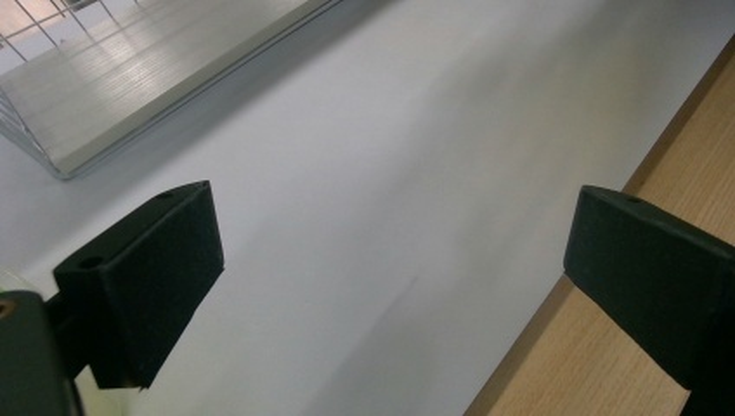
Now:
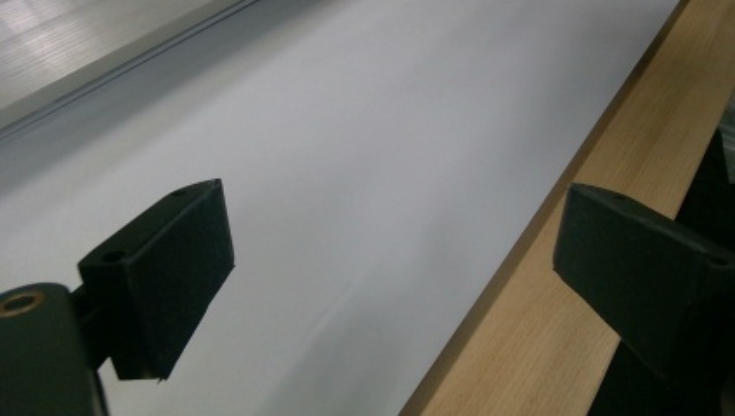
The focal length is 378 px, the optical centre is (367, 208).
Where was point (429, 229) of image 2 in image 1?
[494, 227]
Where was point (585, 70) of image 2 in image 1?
[661, 58]
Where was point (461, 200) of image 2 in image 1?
[528, 198]
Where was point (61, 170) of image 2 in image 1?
[156, 179]
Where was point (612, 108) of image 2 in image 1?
[696, 96]
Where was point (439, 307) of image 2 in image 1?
[508, 305]
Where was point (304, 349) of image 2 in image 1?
[375, 342]
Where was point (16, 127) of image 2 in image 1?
[121, 143]
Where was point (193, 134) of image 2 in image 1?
[266, 142]
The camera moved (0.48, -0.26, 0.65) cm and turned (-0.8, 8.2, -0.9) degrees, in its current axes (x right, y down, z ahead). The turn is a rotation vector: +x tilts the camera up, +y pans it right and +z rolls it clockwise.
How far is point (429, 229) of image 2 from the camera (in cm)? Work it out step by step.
Match in image 1: (494, 227)
Lens distortion: small
Without the rotation = (494, 227) rotated by (0.8, -8.2, 0.9) degrees = (436, 223)
Parallax in x = 436 - 429 = 7 px, too small to triangulate
Estimated depth ≈ 17.3 cm
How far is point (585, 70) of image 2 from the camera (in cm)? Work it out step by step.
Match in image 1: (661, 58)
Lens distortion: small
Without the rotation = (661, 58) rotated by (0.8, -8.2, 0.9) degrees = (586, 70)
Parallax in x = 586 - 585 = 1 px, too small to triangulate
Estimated depth ≈ 23.9 cm
